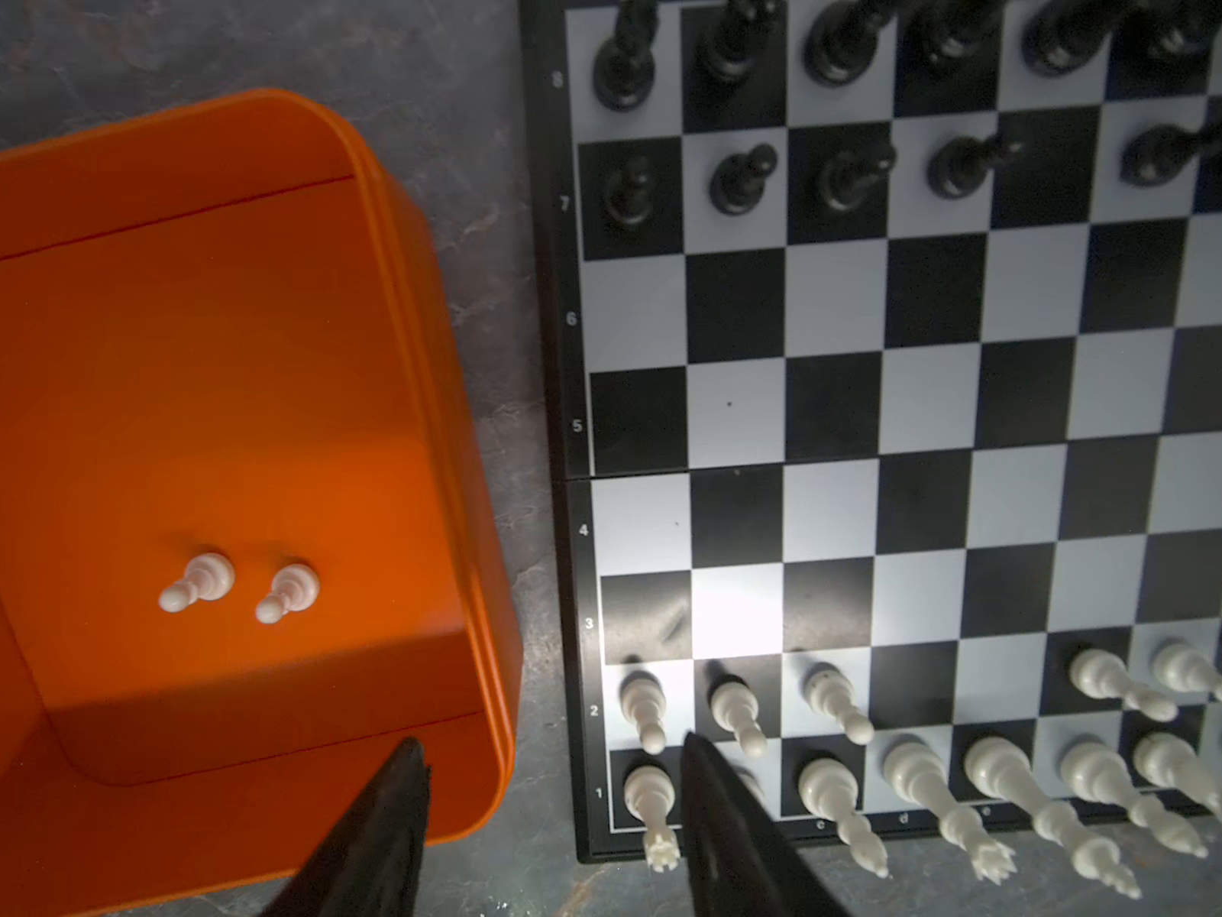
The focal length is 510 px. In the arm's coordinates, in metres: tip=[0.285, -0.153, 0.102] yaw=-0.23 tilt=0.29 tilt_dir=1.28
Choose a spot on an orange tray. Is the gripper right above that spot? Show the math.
Orange tray: pixel (146, 364)
Where the gripper would land: (545, 563)
Error right in the image ≈ -0.137 m
Error up in the image ≈ 0.069 m
Image right, in the arm's axes = (cos(yaw), sin(yaw)) = (cos(-0.23), sin(-0.23)) = (0.974, -0.228)
Image up, in the arm's axes = (-sin(yaw), cos(yaw)) = (0.228, 0.974)
Move = error right × image right + error up × image up = -0.137 × (0.974, -0.228) + 0.069 × (0.228, 0.974) = (-0.118, 0.098) m
New position = tip + move = (0.285, -0.153) + (-0.118, 0.098) = (0.167, -0.055) m
Length of the move = √((-0.118)² + 0.098²) = 0.153 m
Lined up (within 0.02 m)? 0.153 ≥ 0.02, so no
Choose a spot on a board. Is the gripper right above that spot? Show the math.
Board: pixel (925, 431)
Where the gripper would land: (545, 563)
Error right in the image ≈ 0.125 m
Error up in the image ≈ 0.048 m
Image right, in the arm's axes = (cos(yaw), sin(yaw)) = (cos(-0.23), sin(-0.23)) = (0.974, -0.228)
Image up, in the arm's axes = (-sin(yaw), cos(yaw)) = (0.228, 0.974)
Move = error right × image right + error up × image up = 0.125 × (0.974, -0.228) + 0.048 × (0.228, 0.974) = (0.133, 0.018) m
New position = tip + move = (0.285, -0.153) + (0.133, 0.018) = (0.418, -0.135) m
Length of the move = √(0.133² + 0.018²) = 0.134 m
Lined up (within 0.02 m)? 0.134 ≥ 0.02, so no
